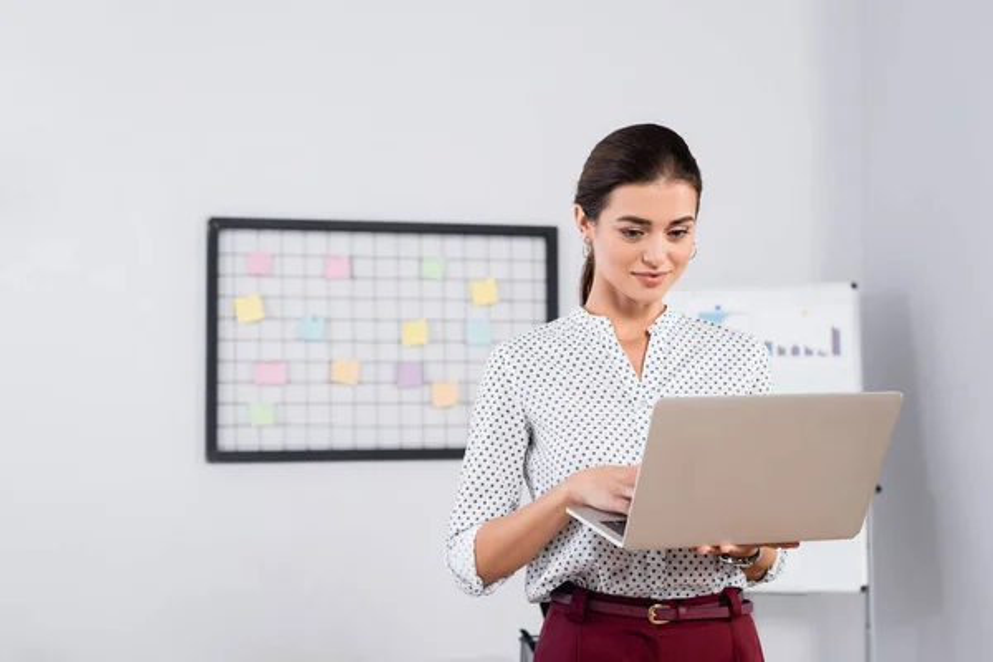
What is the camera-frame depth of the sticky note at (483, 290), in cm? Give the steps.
Opposite edges: (470, 291), (497, 291)
Actual size parallel to the image plane ≈ 7.5 cm
Size in pixels = 497 − 470 = 27 px
Focal length ≈ 1120 px
Distance = focal length × actual size / size in pixels = 1120 × 7.5 / 27 = 311.1 cm
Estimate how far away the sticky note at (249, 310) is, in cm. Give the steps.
Opposite edges: (234, 309), (264, 309)
Actual size parallel to the image plane ≈ 7.9 cm
Size in pixels = 264 − 234 = 30 px
Distance = focal length × actual size / size in pixels = 1120 × 7.9 / 30 = 294.9 cm
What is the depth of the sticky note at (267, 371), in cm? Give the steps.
Opposite edges: (252, 373), (287, 373)
Actual size parallel to the image plane ≈ 9.0 cm
Size in pixels = 287 − 252 = 35 px
Distance = focal length × actual size / size in pixels = 1120 × 9.0 / 35 = 288.0 cm
